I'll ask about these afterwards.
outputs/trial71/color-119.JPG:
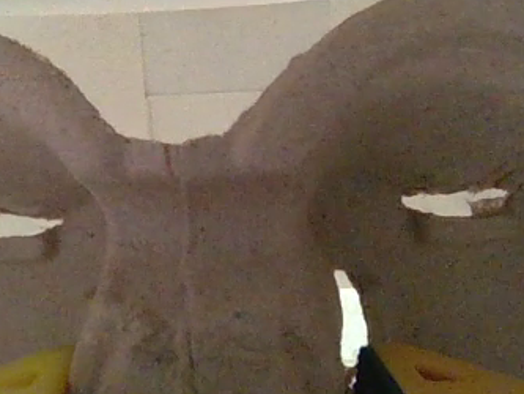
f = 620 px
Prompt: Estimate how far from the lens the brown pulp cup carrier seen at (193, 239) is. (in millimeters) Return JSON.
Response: {"estimate_mm": 67}

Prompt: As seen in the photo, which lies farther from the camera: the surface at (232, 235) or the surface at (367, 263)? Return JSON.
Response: {"estimate": "surface at (367, 263)"}

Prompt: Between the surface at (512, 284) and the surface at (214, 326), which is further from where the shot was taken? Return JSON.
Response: {"estimate": "surface at (512, 284)"}

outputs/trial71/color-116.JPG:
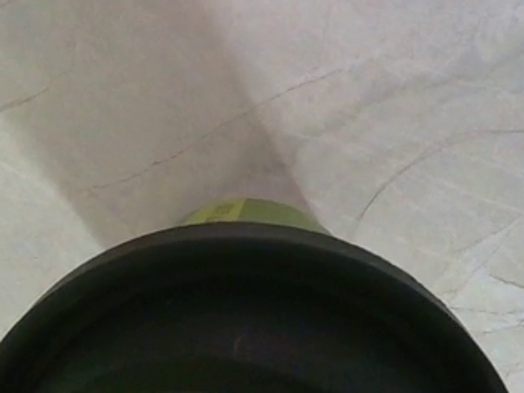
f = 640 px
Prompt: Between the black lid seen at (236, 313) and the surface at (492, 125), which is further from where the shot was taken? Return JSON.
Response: {"estimate": "surface at (492, 125)"}

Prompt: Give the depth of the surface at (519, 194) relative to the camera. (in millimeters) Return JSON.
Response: {"estimate_mm": 195}

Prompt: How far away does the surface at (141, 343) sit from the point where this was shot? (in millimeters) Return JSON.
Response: {"estimate_mm": 73}

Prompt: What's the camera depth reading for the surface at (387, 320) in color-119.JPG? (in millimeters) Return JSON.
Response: {"estimate_mm": 103}

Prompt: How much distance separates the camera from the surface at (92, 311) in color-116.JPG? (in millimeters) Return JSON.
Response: {"estimate_mm": 83}

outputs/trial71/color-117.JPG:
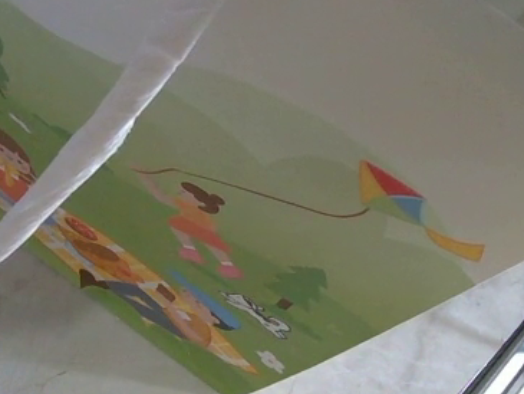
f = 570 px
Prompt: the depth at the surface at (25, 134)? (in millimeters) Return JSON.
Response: {"estimate_mm": 176}

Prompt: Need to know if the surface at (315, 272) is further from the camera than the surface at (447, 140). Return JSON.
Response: {"estimate": true}

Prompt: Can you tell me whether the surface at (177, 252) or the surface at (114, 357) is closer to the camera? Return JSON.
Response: {"estimate": "surface at (177, 252)"}

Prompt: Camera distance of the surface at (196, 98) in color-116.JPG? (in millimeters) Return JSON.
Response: {"estimate_mm": 191}

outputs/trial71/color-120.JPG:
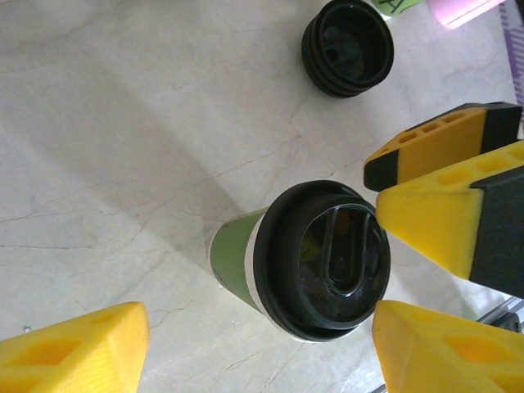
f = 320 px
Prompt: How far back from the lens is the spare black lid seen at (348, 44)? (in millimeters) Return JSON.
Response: {"estimate_mm": 325}

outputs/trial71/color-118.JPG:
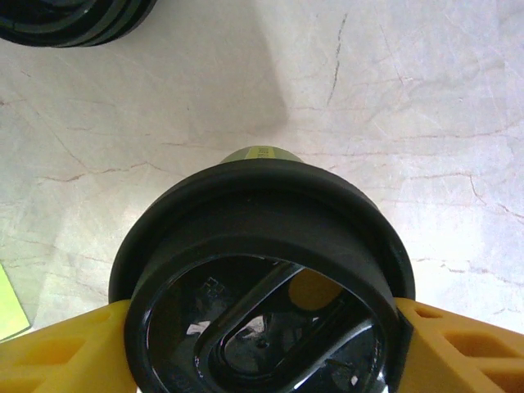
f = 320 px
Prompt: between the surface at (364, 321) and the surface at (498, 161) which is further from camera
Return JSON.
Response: {"estimate": "surface at (498, 161)"}

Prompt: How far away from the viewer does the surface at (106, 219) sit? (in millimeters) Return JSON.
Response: {"estimate_mm": 211}

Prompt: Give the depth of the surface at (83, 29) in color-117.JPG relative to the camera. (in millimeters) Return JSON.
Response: {"estimate_mm": 117}

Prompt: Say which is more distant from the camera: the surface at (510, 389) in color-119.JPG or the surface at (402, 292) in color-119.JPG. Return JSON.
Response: {"estimate": "surface at (402, 292) in color-119.JPG"}

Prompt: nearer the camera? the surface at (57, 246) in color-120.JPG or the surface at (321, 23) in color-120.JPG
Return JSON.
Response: {"estimate": "surface at (57, 246) in color-120.JPG"}

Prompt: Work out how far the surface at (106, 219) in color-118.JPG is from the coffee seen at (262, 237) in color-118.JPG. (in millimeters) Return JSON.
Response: {"estimate_mm": 176}

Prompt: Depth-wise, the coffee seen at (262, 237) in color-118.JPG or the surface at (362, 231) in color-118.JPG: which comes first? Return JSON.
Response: {"estimate": "coffee seen at (262, 237) in color-118.JPG"}

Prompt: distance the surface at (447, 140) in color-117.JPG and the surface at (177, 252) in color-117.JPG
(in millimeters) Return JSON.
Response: {"estimate_mm": 111}

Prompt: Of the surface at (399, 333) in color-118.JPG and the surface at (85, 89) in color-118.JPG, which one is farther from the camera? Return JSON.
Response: {"estimate": "surface at (85, 89) in color-118.JPG"}

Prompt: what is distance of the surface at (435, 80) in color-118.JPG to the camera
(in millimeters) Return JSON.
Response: {"estimate_mm": 178}

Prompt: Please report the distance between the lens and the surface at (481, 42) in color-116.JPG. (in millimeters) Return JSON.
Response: {"estimate_mm": 187}

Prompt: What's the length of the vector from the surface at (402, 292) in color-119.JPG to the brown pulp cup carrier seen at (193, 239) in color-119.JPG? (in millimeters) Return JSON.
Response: {"estimate_mm": 48}

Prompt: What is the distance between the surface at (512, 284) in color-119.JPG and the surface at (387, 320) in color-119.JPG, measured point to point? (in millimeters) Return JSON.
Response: {"estimate_mm": 23}

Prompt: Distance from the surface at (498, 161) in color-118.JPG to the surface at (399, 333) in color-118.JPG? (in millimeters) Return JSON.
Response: {"estimate_mm": 177}

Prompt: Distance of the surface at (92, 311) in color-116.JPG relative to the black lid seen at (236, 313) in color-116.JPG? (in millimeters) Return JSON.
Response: {"estimate_mm": 20}

